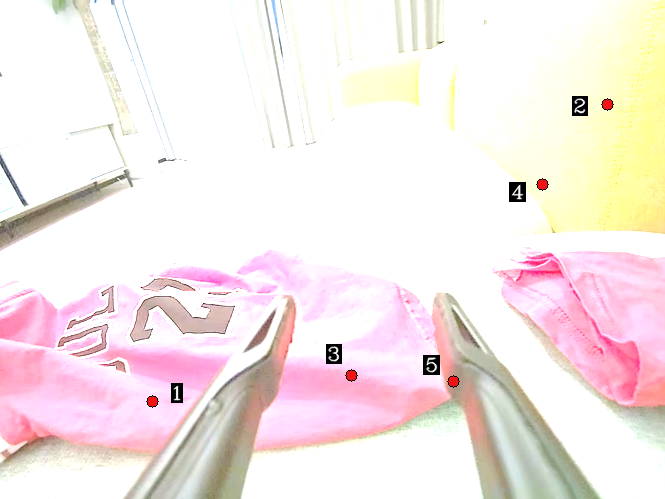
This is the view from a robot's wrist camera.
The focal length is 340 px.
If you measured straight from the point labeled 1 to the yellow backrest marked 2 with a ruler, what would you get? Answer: The Euclidean distance from the point labeled 1 to the yellow backrest marked 2 measures 59.3 cm.
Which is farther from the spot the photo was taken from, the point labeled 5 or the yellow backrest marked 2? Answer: Comparing the yellow backrest marked 2 and the point labeled 5, the more distant object is the yellow backrest marked 2.
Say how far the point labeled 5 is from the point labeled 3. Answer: Going straight from the point labeled 5 to the point labeled 3 covers 10.8 cm.
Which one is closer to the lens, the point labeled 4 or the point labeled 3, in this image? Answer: For the point labeled 4 versus the point labeled 3, closer to the camera is the point labeled 3.
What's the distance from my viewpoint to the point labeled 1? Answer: From the look of it, the point labeled 1 is 19.2 cm from the camera.
